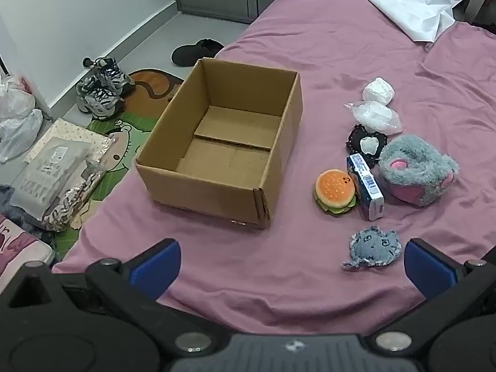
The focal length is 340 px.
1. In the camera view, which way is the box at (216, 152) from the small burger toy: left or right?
Left.
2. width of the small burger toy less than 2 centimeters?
No.
